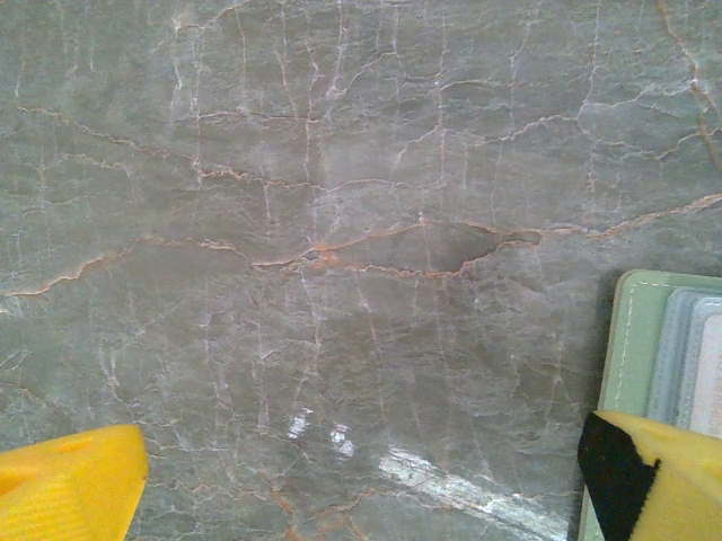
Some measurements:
how far away is the spot at (494,475) from the camera in this shot
The depth is 14.1 centimeters.
Depth estimate for the spot at (146,425), please.
Somewhere near 17.3 centimeters.
Determine the distance from the spot at (474,417) to the spot at (293,401).
They're about 6.2 centimeters apart.
What's the depth of the spot at (293,401) in this frame?
15.7 centimeters.
Find the depth of the spot at (395,375).
It's about 14.8 centimeters away.
